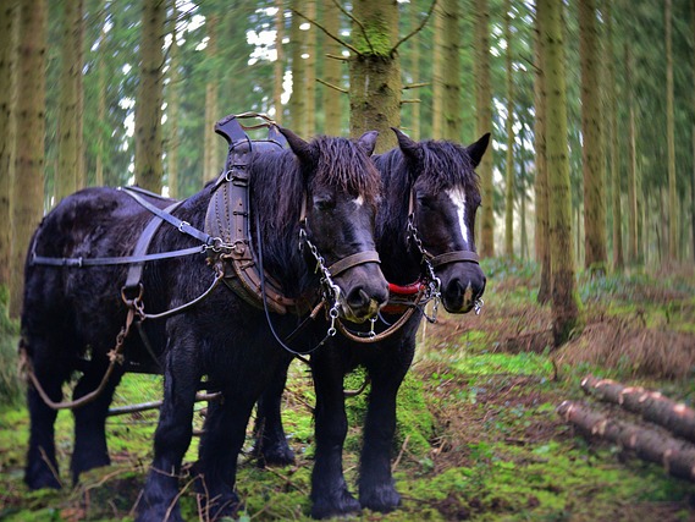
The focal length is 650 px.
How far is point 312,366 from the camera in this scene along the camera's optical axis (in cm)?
414

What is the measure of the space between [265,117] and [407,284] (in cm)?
148

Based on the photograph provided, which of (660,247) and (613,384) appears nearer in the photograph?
(613,384)

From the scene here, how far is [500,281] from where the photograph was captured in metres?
13.2

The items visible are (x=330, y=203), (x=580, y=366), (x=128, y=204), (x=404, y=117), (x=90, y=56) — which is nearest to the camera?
(x=330, y=203)

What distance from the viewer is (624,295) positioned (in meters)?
8.64

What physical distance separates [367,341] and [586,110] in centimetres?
864

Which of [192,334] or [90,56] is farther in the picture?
[90,56]

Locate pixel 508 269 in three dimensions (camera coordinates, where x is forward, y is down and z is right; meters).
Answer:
(14.53, 0.19, 3.58)

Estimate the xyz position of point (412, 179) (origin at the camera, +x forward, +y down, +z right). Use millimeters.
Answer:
(4093, -513, 405)

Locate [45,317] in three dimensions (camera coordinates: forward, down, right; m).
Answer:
(4.75, 0.41, -2.20)

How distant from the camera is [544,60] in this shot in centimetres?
819

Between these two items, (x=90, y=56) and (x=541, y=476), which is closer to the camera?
(x=541, y=476)

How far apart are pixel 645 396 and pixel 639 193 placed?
79.1 ft

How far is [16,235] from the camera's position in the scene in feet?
22.1

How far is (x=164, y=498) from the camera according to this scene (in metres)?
3.60

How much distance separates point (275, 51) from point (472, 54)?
438cm

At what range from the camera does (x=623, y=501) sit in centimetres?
342

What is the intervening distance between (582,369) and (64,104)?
33.0 feet

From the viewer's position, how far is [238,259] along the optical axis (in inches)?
143

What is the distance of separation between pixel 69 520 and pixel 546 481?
2.79m

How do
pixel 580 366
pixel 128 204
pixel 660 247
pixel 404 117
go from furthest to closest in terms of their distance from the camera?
pixel 660 247 → pixel 404 117 → pixel 580 366 → pixel 128 204

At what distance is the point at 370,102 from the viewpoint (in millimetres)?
5576
